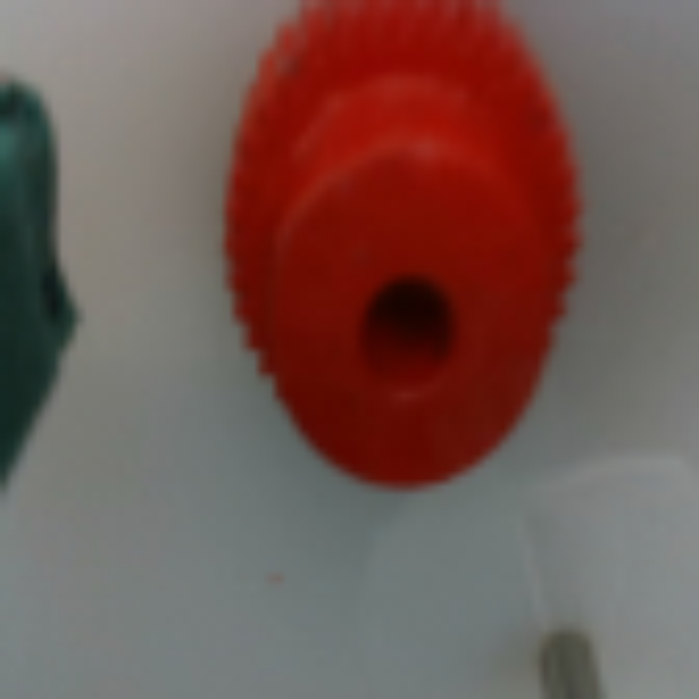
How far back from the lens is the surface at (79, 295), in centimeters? 24.6
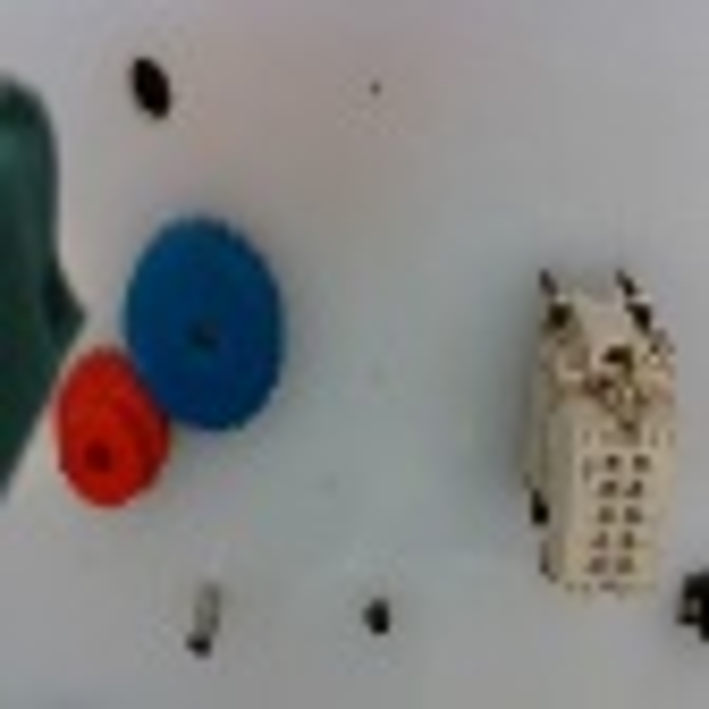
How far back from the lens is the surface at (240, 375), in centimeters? 33.3
